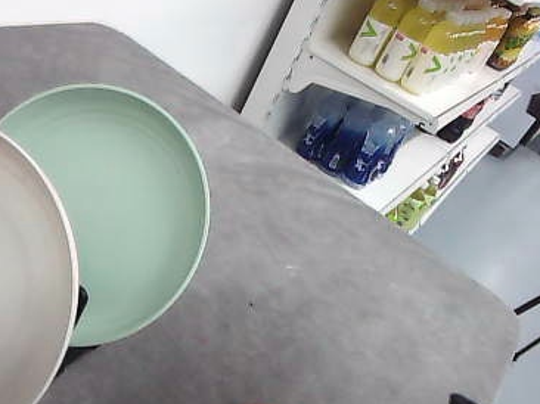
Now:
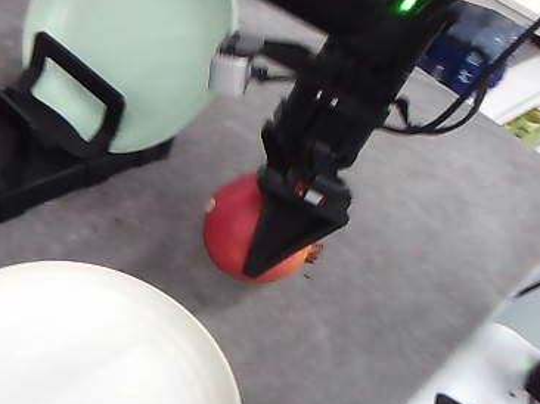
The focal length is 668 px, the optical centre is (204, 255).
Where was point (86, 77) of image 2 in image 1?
hidden
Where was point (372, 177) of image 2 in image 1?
[327, 325]
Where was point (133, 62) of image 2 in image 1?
[85, 238]
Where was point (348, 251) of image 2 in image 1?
out of view
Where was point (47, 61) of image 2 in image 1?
out of view
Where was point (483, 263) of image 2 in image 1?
out of view
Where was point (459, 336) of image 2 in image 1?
out of view
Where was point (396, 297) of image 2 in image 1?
out of view
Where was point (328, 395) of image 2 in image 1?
out of view
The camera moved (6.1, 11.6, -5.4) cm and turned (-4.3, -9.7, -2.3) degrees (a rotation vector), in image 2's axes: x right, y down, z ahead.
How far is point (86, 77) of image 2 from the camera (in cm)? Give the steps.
Match in image 1: hidden, so can't triangulate
Depth by eye ≈ 55.2 cm
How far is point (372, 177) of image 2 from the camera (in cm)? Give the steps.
Match in image 1: (327, 325)
Lens distortion: small
Without the rotation = (327, 325) rotated by (4.3, 9.7, 2.3) degrees = (446, 284)
Shift in y = 284 − 177 = 107 px
Pixels from centre = 284 − 255 = 29 px
Depth = (focal length × move down − pixels from centre × move ahead) ÷ shift = (668 × 11.6 − 29 × (-5.4)) ÷ 107 = (7748.8 − (-156.6)) ÷ 107 = 7905.4 ÷ 107 = 73.9 cm
